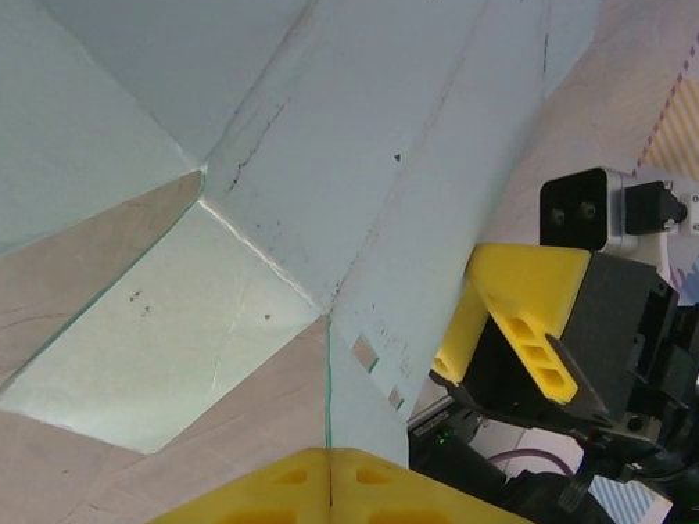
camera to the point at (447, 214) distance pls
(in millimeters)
~180 mm

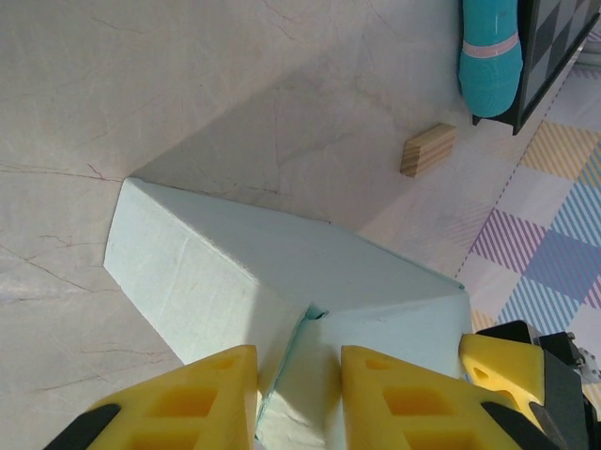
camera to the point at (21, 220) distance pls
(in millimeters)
~127 mm

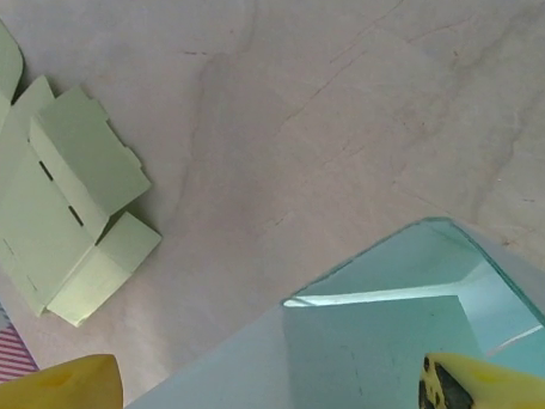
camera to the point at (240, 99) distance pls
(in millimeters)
~273 mm

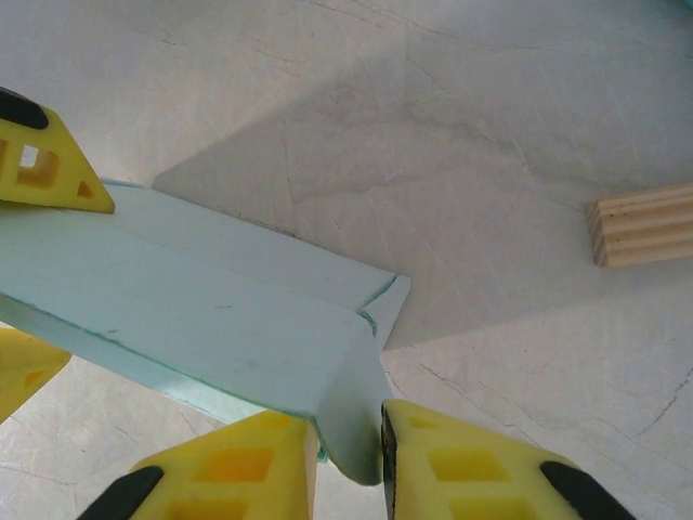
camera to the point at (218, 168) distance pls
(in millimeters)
~225 mm

